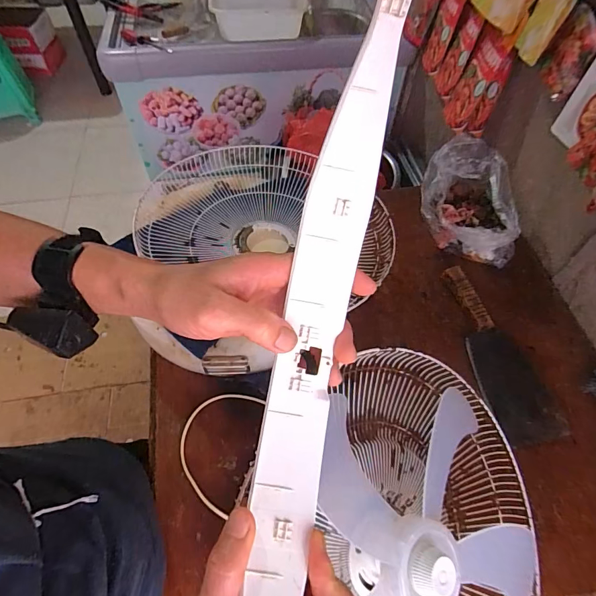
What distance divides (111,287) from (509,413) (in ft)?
2.107

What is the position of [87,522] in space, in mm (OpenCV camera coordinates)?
(-200, 213, 370)

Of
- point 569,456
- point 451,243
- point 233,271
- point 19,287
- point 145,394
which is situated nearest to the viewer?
point 233,271

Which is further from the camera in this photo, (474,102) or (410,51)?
(410,51)

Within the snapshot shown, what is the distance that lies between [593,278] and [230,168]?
0.724m

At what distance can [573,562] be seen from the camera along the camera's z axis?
539 mm

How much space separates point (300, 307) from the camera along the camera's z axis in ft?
0.919

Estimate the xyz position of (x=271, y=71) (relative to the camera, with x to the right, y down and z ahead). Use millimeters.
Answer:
(-83, -706, 1207)

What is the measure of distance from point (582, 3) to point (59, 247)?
2.710 ft

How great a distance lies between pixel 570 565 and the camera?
1.766ft

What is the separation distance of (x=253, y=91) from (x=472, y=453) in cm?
119.9

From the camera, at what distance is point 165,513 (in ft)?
1.861

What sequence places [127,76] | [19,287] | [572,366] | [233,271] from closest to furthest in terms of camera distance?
[233,271], [19,287], [572,366], [127,76]

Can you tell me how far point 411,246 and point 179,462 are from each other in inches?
23.94

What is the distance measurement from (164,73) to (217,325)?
1.202 meters

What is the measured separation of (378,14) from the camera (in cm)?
19.5

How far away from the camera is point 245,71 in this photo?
1.199m

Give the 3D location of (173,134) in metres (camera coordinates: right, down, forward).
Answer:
(-0.423, -0.555, 1.316)

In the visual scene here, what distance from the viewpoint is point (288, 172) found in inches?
32.05

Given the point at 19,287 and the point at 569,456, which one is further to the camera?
the point at 569,456

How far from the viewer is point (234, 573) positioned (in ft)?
0.733

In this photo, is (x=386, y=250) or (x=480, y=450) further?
(x=386, y=250)

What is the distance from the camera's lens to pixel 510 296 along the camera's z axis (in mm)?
773
